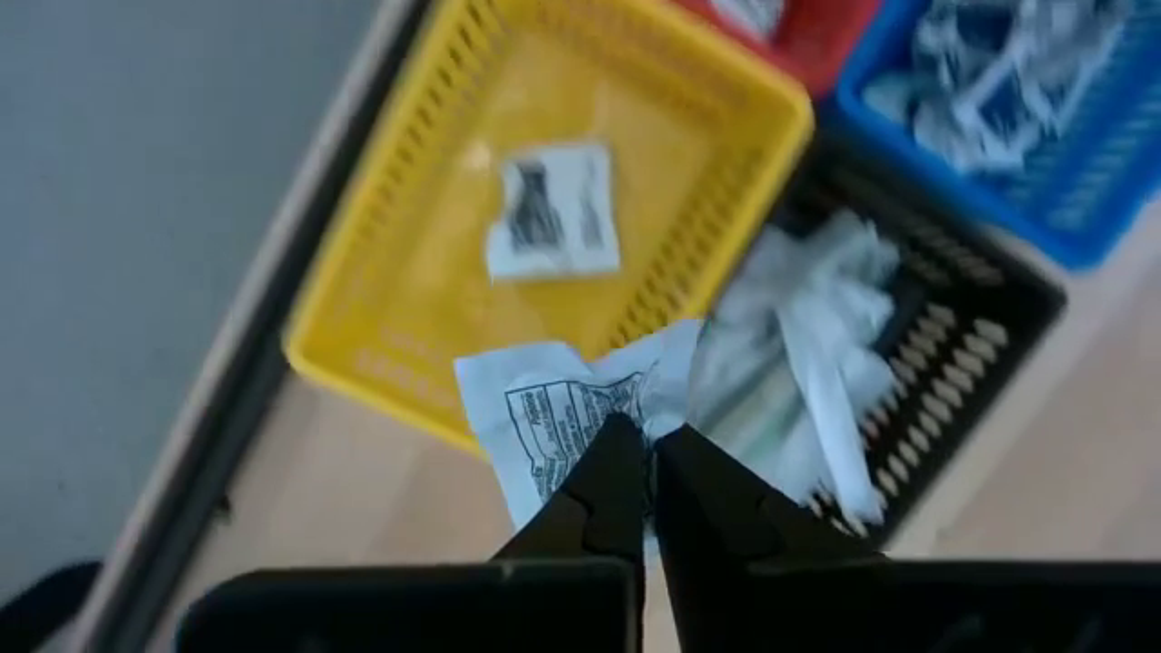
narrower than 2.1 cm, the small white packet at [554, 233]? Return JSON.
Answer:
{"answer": false}
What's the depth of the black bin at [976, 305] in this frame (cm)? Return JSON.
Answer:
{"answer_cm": 22.5}
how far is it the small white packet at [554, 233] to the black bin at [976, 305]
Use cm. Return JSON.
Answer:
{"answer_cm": 16.5}
